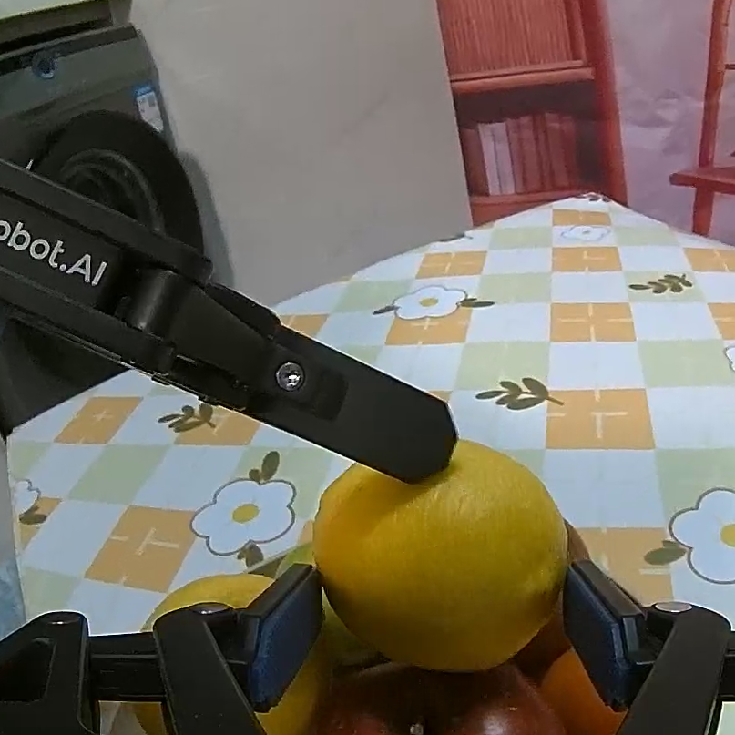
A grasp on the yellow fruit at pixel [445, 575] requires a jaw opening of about 4.9cm.
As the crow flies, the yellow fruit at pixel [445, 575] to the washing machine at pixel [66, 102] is 113.8cm.
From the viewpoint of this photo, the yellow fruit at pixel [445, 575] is 12.2cm away.
